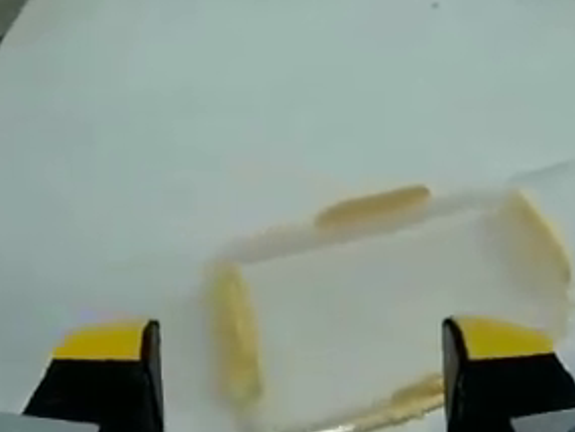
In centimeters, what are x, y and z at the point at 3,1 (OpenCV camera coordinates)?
(-205.6, -138.0, 225.9)

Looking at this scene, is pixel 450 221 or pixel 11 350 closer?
pixel 11 350

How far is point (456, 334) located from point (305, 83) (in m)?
0.264

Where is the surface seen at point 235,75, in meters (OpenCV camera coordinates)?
(-0.043, -0.112, 0.332)

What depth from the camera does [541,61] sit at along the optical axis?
1.169ft

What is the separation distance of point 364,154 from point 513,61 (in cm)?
21.4

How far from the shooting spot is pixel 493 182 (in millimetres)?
255

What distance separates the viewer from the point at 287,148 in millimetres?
278

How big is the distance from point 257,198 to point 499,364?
0.185 meters

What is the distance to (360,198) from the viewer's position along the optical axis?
0.250m

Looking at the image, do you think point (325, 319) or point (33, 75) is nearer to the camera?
point (325, 319)

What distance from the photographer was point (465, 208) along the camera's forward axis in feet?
0.798

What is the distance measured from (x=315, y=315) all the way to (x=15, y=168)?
0.752 feet

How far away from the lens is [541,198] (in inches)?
9.68

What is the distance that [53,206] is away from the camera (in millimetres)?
244

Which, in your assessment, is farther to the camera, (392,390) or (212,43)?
(212,43)

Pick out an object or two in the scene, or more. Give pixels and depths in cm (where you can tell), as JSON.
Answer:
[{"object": "clear plastic food container", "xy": [382, 313]}, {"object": "white table", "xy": [251, 61], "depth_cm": 34.6}]

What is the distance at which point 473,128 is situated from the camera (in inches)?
11.44
